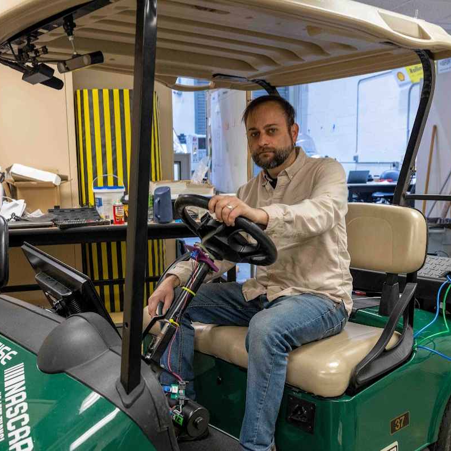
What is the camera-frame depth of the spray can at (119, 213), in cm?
373.8
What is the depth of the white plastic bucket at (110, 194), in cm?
386.7
